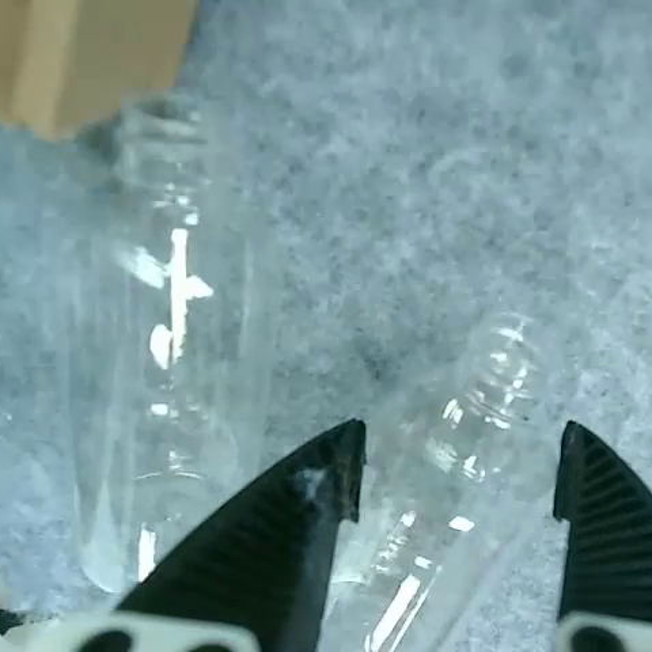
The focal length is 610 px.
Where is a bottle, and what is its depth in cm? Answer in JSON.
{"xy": [166, 352], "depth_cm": 15.5}
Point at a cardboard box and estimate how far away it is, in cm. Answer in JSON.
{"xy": [55, 64], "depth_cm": 7.9}
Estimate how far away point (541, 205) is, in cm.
12.2
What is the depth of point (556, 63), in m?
0.109
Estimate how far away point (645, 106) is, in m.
0.111
